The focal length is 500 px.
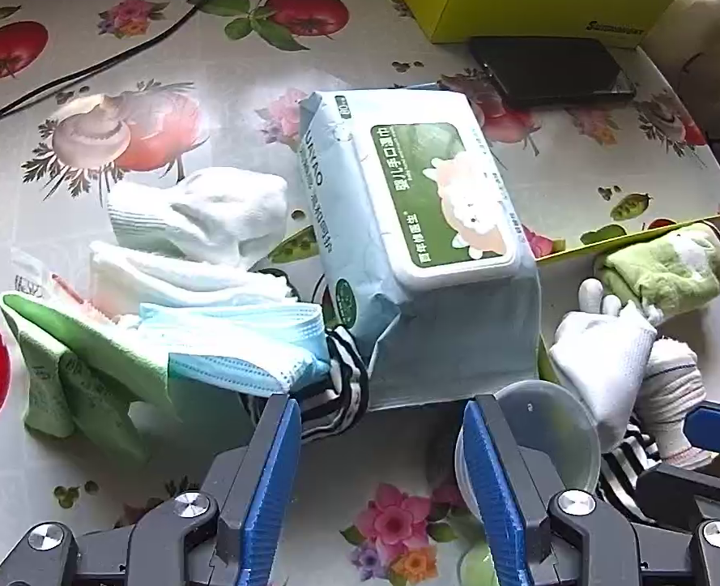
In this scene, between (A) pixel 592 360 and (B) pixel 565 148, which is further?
(B) pixel 565 148

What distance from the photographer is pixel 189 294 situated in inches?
8.43

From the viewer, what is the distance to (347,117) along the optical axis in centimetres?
24.4

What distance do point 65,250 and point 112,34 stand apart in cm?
18.5

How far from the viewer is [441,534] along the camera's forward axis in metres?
0.24

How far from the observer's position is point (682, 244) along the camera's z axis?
28.7 cm

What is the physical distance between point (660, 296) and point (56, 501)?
35.9cm

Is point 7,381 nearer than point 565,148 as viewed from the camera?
Yes

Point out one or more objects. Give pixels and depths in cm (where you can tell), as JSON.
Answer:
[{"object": "black cable", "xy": [57, 82]}, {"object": "striped sock", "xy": [341, 387], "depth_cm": 21.7}, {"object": "wipes pack", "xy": [430, 217], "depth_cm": 22.2}, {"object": "black wallet", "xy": [551, 71], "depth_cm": 37.4}, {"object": "blue face mask", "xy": [252, 347], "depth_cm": 17.9}, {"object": "green cloth", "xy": [82, 363], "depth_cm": 18.7}]

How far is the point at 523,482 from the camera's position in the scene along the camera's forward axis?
0.279ft

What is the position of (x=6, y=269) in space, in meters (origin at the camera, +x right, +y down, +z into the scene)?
(-0.206, -0.012, 0.236)

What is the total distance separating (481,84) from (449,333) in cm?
23.3

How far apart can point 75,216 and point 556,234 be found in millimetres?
308

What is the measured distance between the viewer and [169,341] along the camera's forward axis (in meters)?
0.19

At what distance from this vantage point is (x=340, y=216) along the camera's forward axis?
23.8cm

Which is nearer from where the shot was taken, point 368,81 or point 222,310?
point 222,310

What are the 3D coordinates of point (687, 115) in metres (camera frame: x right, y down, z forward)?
(0.341, -0.185, 0.415)

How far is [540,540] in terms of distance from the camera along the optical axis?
2.84 inches
